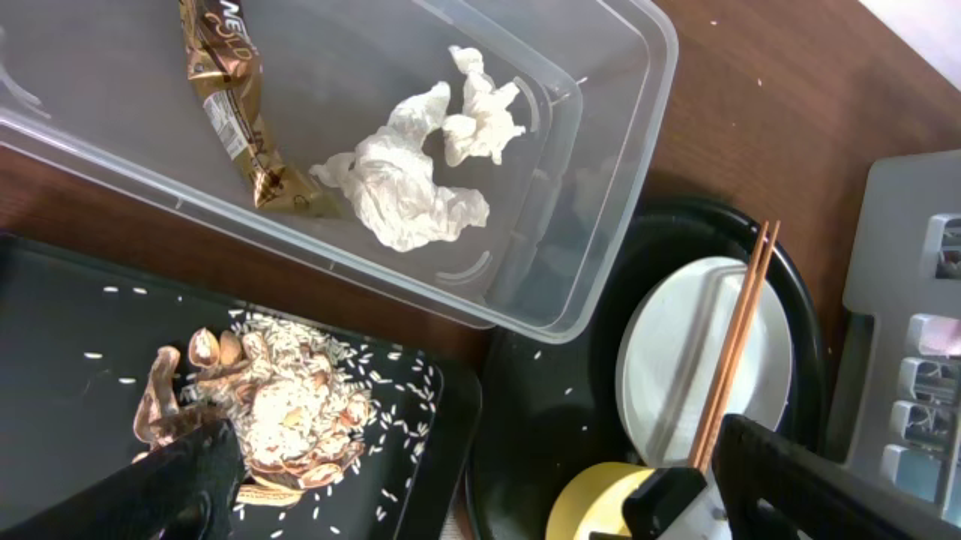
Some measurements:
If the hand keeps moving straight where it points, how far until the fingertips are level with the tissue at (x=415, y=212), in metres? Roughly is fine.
0.18
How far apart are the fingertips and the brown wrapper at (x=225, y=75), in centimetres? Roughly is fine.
23
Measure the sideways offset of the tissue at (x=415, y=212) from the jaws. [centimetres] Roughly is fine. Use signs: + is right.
-4
